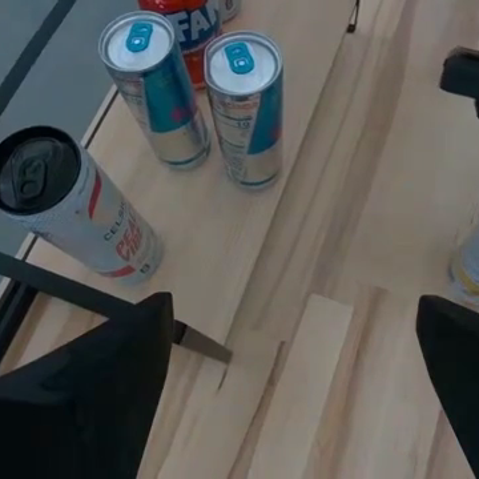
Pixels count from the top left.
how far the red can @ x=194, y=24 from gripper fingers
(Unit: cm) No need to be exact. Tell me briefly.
Distance from the fingertips to the red can @ x=194, y=24: 32 cm.
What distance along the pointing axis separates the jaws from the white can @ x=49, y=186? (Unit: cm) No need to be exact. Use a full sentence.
For the fingertips to be even with the white can @ x=49, y=186, the arm must advance 13 cm.
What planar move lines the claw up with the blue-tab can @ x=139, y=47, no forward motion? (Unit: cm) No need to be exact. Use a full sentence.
The in-plane displacement between the gripper axis and the blue-tab can @ x=139, y=47 amounts to 10 cm left and 8 cm up.
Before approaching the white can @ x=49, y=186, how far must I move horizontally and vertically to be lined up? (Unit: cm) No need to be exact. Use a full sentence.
To aim the arm at the white can @ x=49, y=186, jog it 13 cm left and 1 cm up.
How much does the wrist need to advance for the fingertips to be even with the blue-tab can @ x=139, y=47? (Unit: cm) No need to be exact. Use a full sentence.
To be level with the blue-tab can @ x=139, y=47, the gripper must still advance 21 cm.
